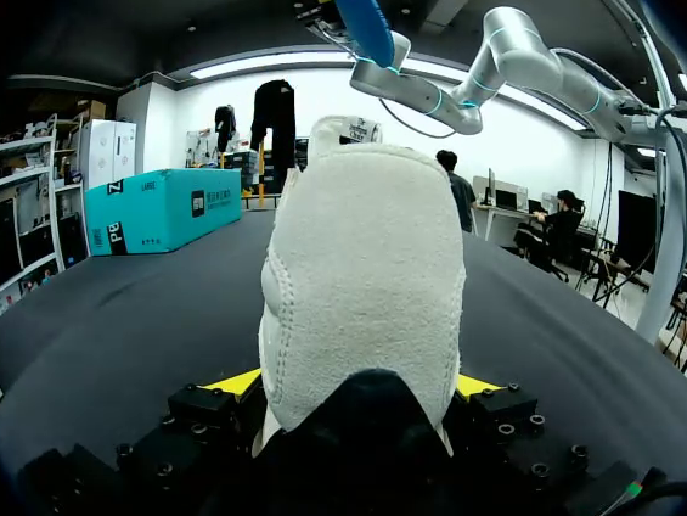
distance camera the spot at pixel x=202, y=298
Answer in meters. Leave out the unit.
0.238
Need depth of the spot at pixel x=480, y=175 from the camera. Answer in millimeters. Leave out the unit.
3128
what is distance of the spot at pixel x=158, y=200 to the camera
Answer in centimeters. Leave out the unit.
37.0
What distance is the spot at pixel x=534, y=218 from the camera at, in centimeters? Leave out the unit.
268.2
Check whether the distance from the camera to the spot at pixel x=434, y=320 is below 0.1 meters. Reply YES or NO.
YES
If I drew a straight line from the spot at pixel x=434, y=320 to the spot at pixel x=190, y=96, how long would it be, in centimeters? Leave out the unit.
437.2
